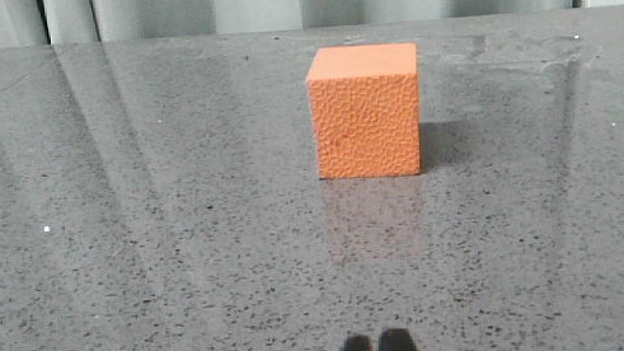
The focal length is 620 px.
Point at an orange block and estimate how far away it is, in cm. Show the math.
Location: (364, 110)
Opposite edges: (311, 114), (419, 108)
Size in the image = sqrt((419 - 311)**2 + (114 - 108)**2) = 108 px
Physical size ~ 5.9 cm
Distance = focal length * physical size / size in the image = 620 * 5.9 / 108 = 33.9 cm
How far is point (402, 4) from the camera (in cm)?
68.5
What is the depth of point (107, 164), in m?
0.395
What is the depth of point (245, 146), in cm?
40.7
